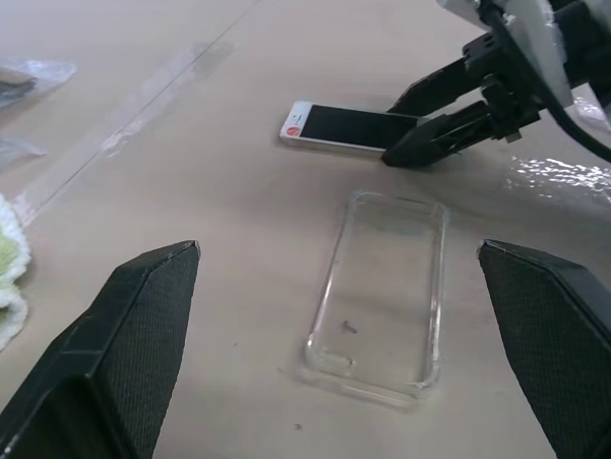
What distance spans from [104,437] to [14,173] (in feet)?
0.913

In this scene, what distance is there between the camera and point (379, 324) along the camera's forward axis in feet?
0.651

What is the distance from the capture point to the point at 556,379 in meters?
0.069

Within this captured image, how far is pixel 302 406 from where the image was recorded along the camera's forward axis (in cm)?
16.9

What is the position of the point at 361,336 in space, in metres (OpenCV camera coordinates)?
(0.027, 0.052, 0.194)

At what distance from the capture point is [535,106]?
224mm

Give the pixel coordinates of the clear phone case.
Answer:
(380, 286)

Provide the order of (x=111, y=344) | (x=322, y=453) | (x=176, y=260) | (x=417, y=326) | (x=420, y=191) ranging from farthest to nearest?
(x=420, y=191) → (x=417, y=326) → (x=322, y=453) → (x=176, y=260) → (x=111, y=344)

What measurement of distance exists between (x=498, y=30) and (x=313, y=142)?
0.141 meters

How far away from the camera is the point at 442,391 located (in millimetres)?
173

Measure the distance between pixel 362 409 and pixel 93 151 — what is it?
0.254 meters

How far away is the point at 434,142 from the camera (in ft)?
0.863

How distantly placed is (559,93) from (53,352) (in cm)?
23.8

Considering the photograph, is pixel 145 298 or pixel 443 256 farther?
pixel 443 256

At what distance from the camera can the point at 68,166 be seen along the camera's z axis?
27.9cm

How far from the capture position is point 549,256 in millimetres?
79

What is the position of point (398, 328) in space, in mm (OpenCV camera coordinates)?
(45, 48, 196)

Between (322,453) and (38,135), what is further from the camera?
(38,135)
